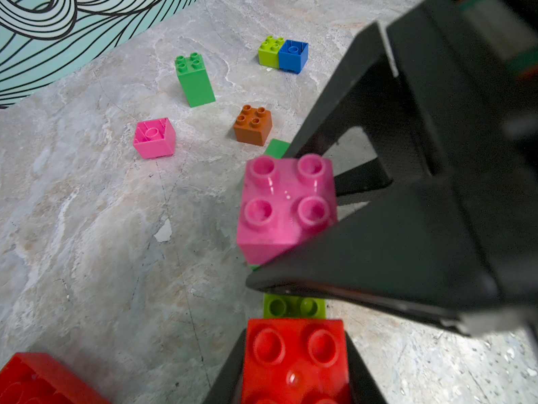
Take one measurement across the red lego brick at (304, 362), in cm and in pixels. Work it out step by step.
Actual size ≈ 3.2 cm
Opposite edges: (243, 362), (347, 362)
Apparent size = 347 − 243 = 104 px
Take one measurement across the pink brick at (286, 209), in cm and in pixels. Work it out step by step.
Actual size ≈ 2.9 cm
Opposite edges: (285, 158), (287, 250)
Apparent size = √((287 − 285)² + (250 − 158)²) = 92 px
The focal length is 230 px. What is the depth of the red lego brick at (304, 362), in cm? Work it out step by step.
Distance from the camera = focal length × actual size ÷ apparent size = 230 × 3.2 ÷ 104 = 7.1 cm
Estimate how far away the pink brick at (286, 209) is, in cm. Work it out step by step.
Distance from the camera = focal length × actual size ÷ apparent size = 230 × 2.9 ÷ 92 = 7.2 cm
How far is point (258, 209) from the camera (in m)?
0.071
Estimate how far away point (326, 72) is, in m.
0.318
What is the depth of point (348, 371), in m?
0.070
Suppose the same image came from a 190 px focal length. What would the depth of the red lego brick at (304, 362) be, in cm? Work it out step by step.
Distance from the camera = focal length × actual size ÷ apparent size = 190 × 3.2 ÷ 104 = 5.8 cm
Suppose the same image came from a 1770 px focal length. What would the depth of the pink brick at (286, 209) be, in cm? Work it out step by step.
Distance from the camera = focal length × actual size ÷ apparent size = 1770 × 2.9 ÷ 92 = 55.8 cm
